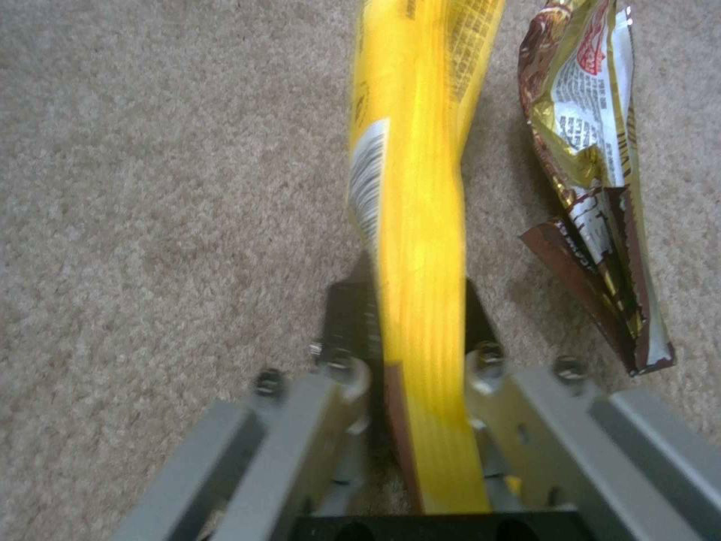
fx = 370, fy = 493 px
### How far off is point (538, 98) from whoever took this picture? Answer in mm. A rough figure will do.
165 millimeters

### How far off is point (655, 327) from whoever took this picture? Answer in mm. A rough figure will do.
126 millimeters

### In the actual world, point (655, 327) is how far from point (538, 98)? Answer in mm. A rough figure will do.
86 millimeters

